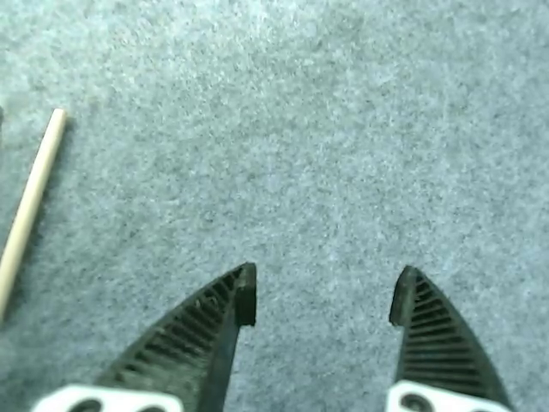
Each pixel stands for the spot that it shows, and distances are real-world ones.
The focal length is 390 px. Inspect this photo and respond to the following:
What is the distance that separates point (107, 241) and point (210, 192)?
0.140 feet

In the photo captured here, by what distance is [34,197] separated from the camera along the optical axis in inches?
5.56

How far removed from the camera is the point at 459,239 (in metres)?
0.170

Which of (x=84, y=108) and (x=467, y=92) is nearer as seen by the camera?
(x=84, y=108)

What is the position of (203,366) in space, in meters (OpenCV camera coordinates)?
(-0.016, 0.034, 0.083)

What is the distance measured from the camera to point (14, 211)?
144 millimetres

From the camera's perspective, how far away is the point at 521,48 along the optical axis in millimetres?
203

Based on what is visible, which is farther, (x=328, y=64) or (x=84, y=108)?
(x=328, y=64)

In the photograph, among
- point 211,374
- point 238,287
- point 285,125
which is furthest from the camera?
point 285,125

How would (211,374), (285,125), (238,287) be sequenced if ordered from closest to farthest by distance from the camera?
(211,374) → (238,287) → (285,125)

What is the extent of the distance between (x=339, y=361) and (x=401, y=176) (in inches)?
3.29

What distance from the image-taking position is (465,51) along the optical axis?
0.196m

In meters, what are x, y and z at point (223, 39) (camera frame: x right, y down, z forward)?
(-0.026, -0.076, 0.175)

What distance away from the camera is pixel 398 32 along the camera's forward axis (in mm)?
192

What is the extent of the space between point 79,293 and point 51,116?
7.1 centimetres

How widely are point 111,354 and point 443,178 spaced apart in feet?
0.506

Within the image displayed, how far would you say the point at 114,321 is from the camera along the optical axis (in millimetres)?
140

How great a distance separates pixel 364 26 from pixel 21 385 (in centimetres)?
20.6

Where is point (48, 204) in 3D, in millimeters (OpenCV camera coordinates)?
(-87, -1, 146)

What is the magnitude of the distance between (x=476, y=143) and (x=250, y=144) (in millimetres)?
107

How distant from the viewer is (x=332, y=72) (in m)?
0.180

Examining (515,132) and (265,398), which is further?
(515,132)

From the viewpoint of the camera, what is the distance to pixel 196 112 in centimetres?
16.4
